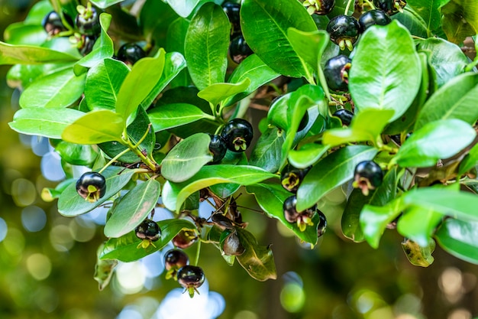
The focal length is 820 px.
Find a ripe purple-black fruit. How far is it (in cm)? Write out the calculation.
Position in the image: (337, 73)
Edge pixels: (335, 90), (339, 55)
Apparent size = sqrt((339 - 335)^2 + (90 - 55)^2) = 35 px
True size ≈ 2.1 cm
Depth = focal length * true size / apparent size = 820 * 2.1 / 35 = 49.2 cm
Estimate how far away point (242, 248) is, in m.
0.559
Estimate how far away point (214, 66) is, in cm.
56.9
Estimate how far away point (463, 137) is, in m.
0.411
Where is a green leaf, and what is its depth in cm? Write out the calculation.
Position in the image: (209, 180)
Edge pixels: (162, 196), (276, 175)
Apparent size = sqrt((276 - 162)^2 + (196 - 175)^2) = 116 px
True size ≈ 7.0 cm
Depth = focal length * true size / apparent size = 820 * 7.0 / 116 = 49.5 cm
